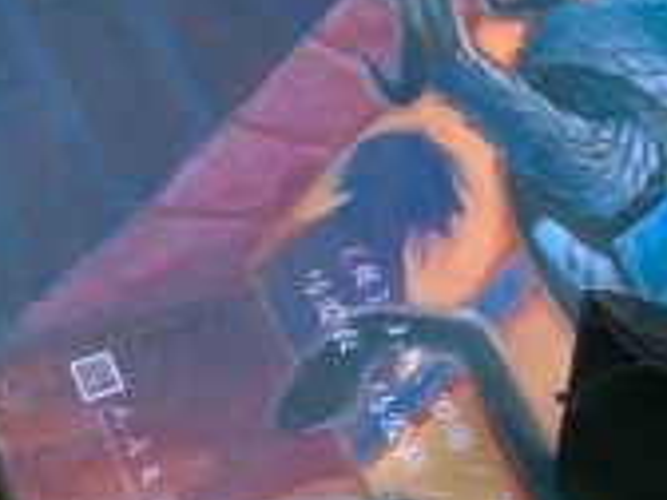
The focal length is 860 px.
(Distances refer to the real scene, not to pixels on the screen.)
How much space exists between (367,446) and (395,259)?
0.024m

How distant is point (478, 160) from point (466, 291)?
0.021 meters

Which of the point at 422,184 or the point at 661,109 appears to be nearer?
the point at 422,184

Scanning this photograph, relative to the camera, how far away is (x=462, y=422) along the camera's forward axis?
0.310 ft

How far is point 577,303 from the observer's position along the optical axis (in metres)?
0.109

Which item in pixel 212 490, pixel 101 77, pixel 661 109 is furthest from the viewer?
pixel 661 109

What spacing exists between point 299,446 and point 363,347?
14 mm

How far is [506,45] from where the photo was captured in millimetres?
136

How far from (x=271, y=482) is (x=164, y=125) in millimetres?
44

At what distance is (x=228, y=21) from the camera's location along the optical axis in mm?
116

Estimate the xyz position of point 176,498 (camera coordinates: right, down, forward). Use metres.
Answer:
(-0.015, 0.024, 0.079)

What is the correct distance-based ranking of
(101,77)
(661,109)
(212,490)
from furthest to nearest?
(661,109), (101,77), (212,490)

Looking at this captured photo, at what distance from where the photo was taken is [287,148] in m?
0.105

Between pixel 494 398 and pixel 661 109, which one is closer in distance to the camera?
pixel 494 398

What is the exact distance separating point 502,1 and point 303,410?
82 millimetres

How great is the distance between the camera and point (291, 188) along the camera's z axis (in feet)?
0.337

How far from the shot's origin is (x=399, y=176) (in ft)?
0.359

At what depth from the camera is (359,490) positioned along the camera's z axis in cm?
8.6

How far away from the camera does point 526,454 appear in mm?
95

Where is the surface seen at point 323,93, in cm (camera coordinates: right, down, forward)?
(-0.2, -2.0, 11.4)

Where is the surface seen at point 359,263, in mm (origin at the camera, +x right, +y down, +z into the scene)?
(3, 2, 100)
